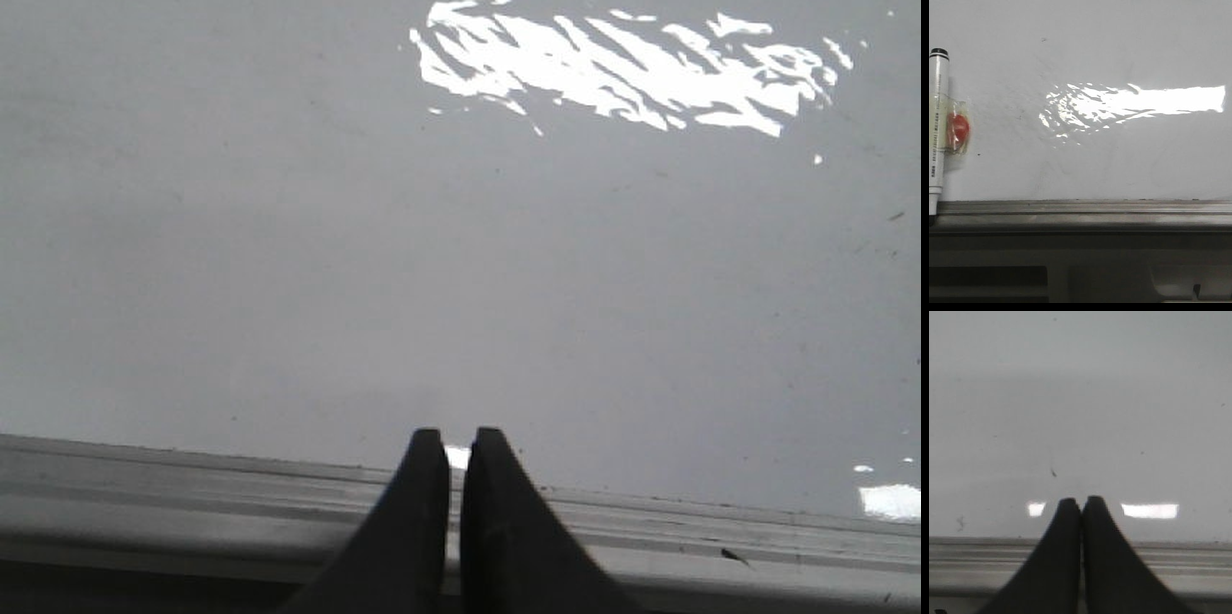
Relative to my gripper, is the rail at pixel column 1230, row 559 on the left or the right?
Answer:
Right
Along the approach direction, how far is the rail at pixel column 1230, row 559 past the fingertips? (in meters)
Answer:
~0.034 m
